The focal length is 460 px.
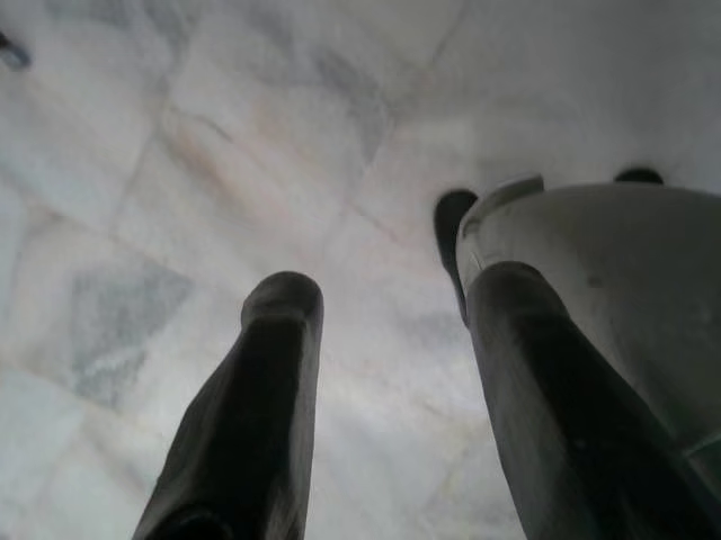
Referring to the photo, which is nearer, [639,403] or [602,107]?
[639,403]

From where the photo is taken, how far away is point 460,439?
2.016ft

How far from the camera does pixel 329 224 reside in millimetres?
575

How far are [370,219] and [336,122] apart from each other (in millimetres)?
124

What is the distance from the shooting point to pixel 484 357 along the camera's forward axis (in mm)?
92

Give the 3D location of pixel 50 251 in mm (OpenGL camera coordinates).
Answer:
(-425, 23, -618)

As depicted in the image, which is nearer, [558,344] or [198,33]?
[558,344]

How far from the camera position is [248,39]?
54.2cm

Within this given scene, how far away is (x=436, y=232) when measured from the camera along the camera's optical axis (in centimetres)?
56.6

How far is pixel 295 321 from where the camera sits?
79 millimetres

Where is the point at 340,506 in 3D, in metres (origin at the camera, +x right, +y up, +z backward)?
(-0.033, -0.337, -0.645)

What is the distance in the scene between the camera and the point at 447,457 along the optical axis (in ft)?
2.035

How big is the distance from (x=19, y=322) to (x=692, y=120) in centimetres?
89.5

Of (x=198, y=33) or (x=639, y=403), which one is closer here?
(x=639, y=403)

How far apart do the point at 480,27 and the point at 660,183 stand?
0.273m

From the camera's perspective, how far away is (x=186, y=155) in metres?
0.576

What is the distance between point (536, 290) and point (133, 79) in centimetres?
62.0

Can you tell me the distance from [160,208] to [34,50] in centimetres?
24.2

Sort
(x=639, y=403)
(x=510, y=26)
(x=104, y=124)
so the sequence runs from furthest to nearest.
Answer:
(x=104, y=124) → (x=510, y=26) → (x=639, y=403)

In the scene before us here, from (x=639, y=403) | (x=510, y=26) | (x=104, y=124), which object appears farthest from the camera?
(x=104, y=124)

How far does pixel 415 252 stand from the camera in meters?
0.572

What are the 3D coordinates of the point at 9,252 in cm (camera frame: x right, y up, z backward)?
(-48.4, 2.2, -62.3)

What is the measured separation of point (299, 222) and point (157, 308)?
232mm
